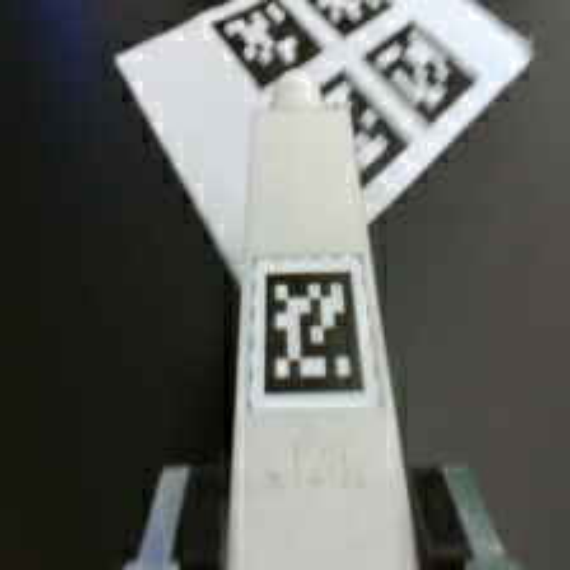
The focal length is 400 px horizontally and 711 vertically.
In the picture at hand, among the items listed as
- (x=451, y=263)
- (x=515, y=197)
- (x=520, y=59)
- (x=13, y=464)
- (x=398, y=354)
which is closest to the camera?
(x=13, y=464)

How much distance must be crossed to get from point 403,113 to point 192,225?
0.371 feet

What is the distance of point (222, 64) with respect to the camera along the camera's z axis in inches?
8.42

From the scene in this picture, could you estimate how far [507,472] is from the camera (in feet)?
0.418

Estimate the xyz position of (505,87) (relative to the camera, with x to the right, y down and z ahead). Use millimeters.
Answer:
(120, -60, 224)

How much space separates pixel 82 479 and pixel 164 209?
2.72 inches

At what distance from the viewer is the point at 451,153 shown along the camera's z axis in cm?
19.5

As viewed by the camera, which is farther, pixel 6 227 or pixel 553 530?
pixel 6 227

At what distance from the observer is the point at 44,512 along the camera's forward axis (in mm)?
113

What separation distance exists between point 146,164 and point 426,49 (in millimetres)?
162

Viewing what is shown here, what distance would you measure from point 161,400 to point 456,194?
13.5 centimetres

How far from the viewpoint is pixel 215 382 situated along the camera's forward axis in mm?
133

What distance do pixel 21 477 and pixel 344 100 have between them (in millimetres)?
163

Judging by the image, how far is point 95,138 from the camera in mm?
182

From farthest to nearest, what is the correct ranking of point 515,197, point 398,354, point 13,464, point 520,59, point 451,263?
1. point 520,59
2. point 515,197
3. point 451,263
4. point 398,354
5. point 13,464

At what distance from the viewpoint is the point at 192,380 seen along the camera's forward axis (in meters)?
0.133

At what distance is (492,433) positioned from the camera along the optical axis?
0.133 m

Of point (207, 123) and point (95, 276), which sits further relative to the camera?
point (207, 123)

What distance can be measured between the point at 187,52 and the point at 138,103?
3.5 cm

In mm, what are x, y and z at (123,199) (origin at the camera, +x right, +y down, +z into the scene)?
(-68, -19, 166)

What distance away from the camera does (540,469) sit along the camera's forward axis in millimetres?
129

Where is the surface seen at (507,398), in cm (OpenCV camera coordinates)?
(7.5, 2.3, 13.9)

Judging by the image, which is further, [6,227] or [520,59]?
[520,59]
